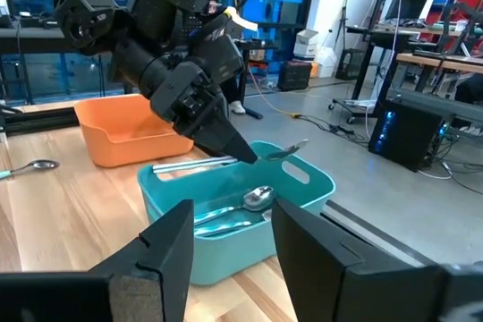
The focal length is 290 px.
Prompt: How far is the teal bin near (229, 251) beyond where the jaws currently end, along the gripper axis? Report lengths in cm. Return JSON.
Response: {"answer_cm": 12.3}

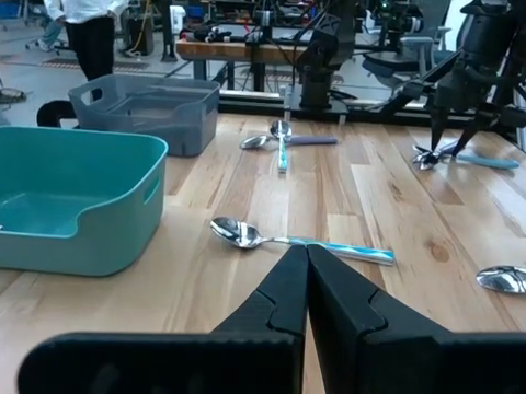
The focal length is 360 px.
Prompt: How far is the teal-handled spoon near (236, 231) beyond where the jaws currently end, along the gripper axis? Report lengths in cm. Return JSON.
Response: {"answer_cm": 21.5}

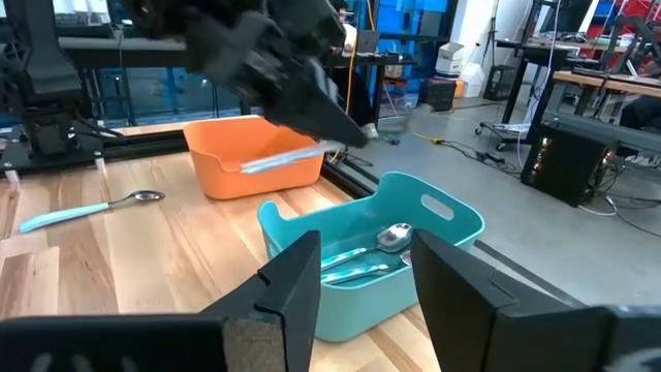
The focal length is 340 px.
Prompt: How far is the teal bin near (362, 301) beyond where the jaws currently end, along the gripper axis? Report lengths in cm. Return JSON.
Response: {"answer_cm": 11.9}

